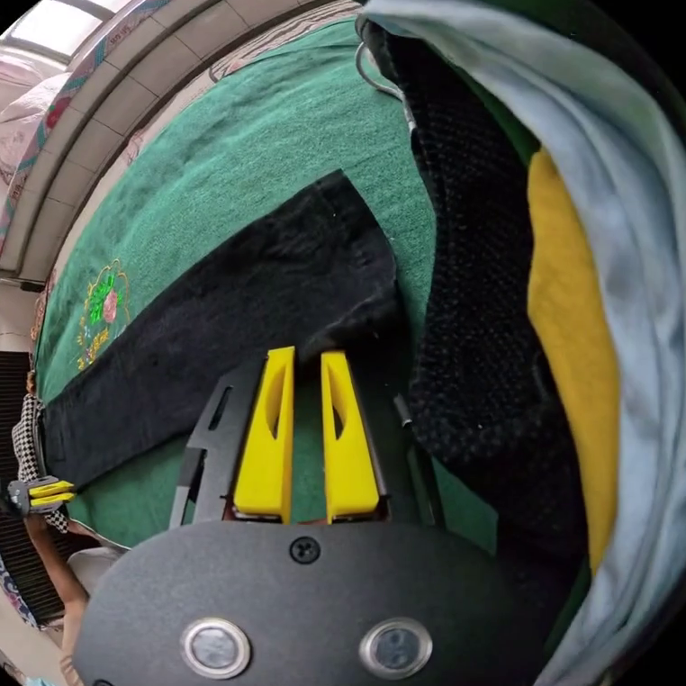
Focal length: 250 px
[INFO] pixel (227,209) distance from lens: 0.292 m
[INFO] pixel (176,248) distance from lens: 0.314 m
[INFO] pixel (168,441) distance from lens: 0.296 m
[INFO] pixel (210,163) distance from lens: 0.320 m
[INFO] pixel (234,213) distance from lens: 0.287 m
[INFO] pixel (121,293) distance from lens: 0.367 m
